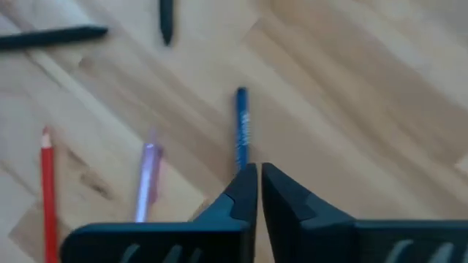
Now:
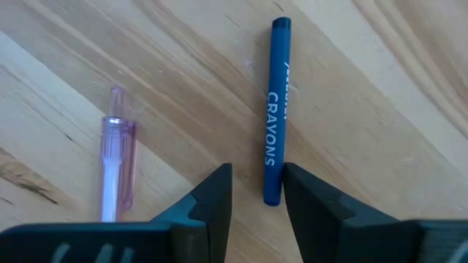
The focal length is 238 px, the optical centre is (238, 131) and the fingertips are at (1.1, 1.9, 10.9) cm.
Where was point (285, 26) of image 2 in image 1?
[245, 93]
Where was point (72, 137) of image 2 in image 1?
[124, 155]
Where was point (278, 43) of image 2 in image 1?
[242, 103]
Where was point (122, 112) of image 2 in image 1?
[155, 140]
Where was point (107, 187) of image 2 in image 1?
[143, 187]
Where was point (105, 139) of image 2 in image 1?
[144, 156]
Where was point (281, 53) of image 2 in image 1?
[242, 107]
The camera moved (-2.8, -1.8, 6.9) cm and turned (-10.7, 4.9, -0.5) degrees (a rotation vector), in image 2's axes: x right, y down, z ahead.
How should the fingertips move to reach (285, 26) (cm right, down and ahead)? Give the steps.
In image 1: (245, 93)
Lens distortion: small
Corrected for the turn = (245, 93) rotated by (10.7, -4.9, 0.5) degrees = (225, 45)
Disparity in x = 225 - 285 = -60 px
Pixels from centre = 225 - 238 = -13 px
Depth = (focal length × move right - pixels from centre × move ahead) / disparity = (238 × (-2.8) - (-13) × 6.9) / (-60) = (-666.4 - (-89.7)) / (-60) = -576.7 / (-60) = 9.6 cm
Right of the camera = (x - centre x) × depth / focal length = (285 - 238) × 9.6 / 238 = 1.9 cm
Down from the camera = (y - centre y) × depth / focal length = (26 - 131) × 9.6 / 238 = -4.2 cm
Offset = (right, down, depth) - fingertips = (1.9, -4.2, 9.6) - (1.1, 1.9, 10.9) = (0.8, -6.1, -1.3) cm
Between the fingers? no
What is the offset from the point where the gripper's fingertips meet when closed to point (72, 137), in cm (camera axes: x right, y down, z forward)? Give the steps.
In image 1: (124, 155)
Lens distortion: small
Corrected for the turn = (124, 155) rotated by (10.7, -4.9, 0.5) degrees = (98, 109)
Disparity in y = 109 - 137 = -28 px
Pixels from centre = 109 - 131 = -22 px
Depth = (focal length × move down - pixels from centre × move ahead) / disparity = (238 × (-1.8) - (-22) × 6.9) / (-28) = (-428.4 - (-151.8)) / (-28) = -276.6 / (-28) = 9.9 cm
Right of the camera = (x - centre x) × depth / focal length = (72 - 238) × 9.9 / 238 = -6.9 cm
Down from the camera = (y - centre y) × depth / focal length = (137 - 131) × 9.9 / 238 = 0.2 cm
Offset = (right, down, depth) - fingertips = (-6.9, 0.2, 9.9) - (1.1, 1.9, 10.9) = (-8.0, -1.7, -1.0) cm
Between the fingers? no
